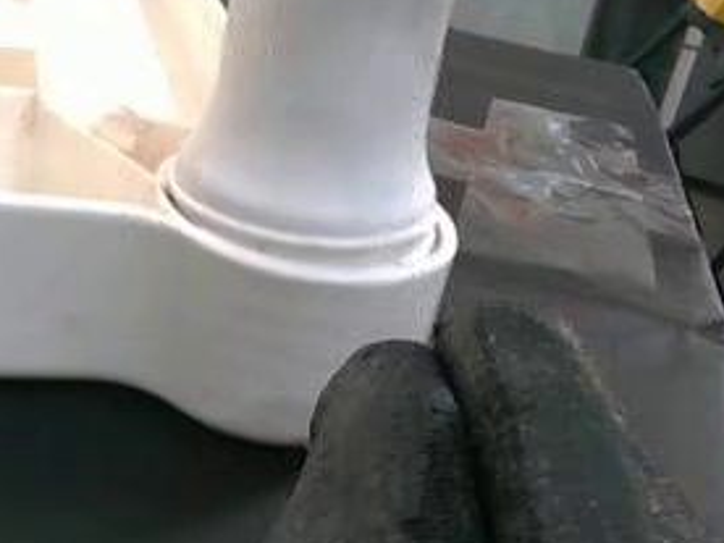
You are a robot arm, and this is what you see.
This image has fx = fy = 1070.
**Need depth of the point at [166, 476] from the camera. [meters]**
About 0.205 m.

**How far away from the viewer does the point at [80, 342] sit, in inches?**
About 8.2 in.

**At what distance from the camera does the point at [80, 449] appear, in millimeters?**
About 205 mm.

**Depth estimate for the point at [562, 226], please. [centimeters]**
About 36.4 cm.

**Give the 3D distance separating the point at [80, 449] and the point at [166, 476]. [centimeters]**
About 1.7 cm.

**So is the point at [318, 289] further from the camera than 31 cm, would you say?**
No.

